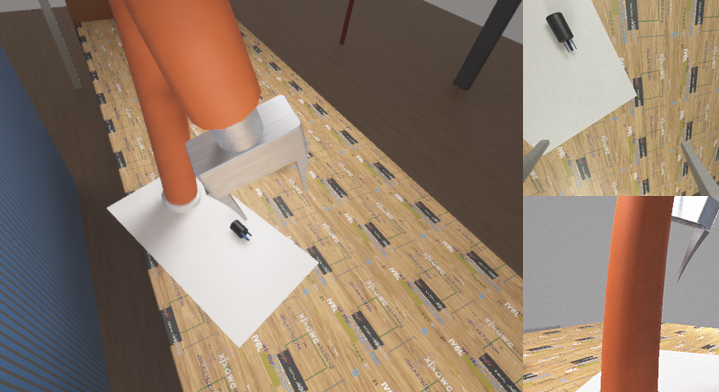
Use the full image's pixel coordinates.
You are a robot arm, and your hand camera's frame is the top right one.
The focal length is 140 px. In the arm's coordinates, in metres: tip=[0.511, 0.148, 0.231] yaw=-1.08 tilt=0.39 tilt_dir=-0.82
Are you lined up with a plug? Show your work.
Plug: pixel (560, 29)
Going straight down, the gripper lands at: (588, 87)
Gap right in the image ≈ -0.031 m
Gap up in the image ≈ 0.093 m
Image right, in the arm's axes = (cos(yaw), sin(yaw)) = (cos(-1.08), sin(-1.08)) = (0.471, -0.882)
Image up, in the arm's axes = (-sin(yaw), cos(yaw)) = (0.882, 0.471)
Move = gap right * image right + gap up * image up = -0.031 * (0.471, -0.882) + 0.093 * (0.882, 0.471) = (0.067, 0.071) m
Goal = tip + move = (0.511, 0.148) + (0.067, 0.071) = (0.578, 0.219) m
Length of the move = sqrt(0.067^2 + 0.071^2) = 0.098 m
Lined up (within 0.02 m)? 0.098 >= 0.02, so no
